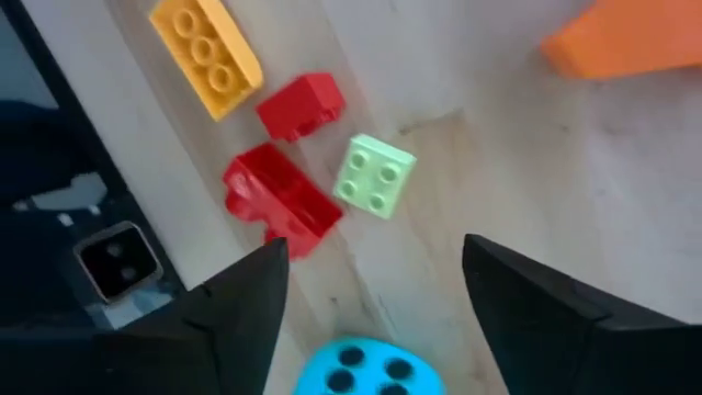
Which horizontal direction should the yellow brick near (193, 23) be moved so that it is in the centre of the image, not off to one side?
(A) right (B) left
(A) right
The yellow brick near (193, 23) is fixed in place; which horizontal direction should the pale green two-by-two brick near (376, 168) be shifted to reach it?
(A) right (B) left
(B) left
Quick question: up or down in the image to get the gripper away from the yellow brick near (193, 23)?
(A) up (B) down
(B) down
In this photo, would you say the yellow brick near (193, 23) is down or up from the pale green two-by-two brick near (376, 168)?
(A) down (B) up
(B) up
